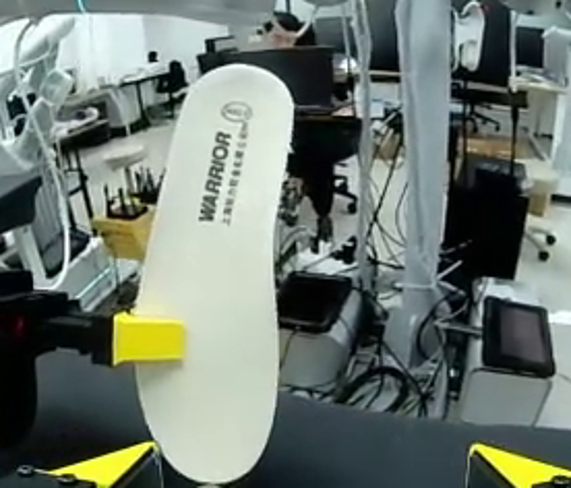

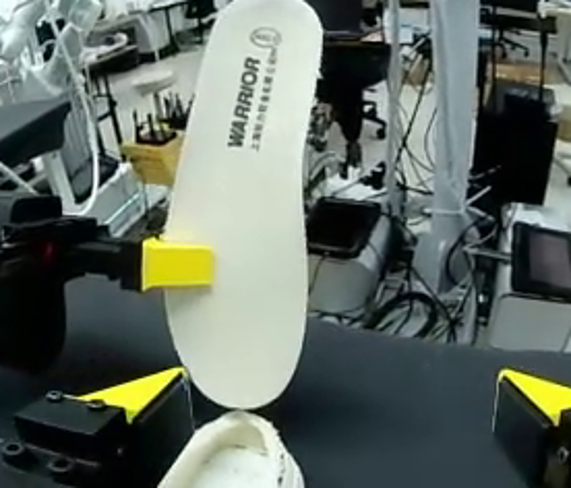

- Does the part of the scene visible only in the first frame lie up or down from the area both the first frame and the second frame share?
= up
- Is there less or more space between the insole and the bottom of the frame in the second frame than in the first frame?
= more
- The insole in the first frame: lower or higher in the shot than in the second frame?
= lower
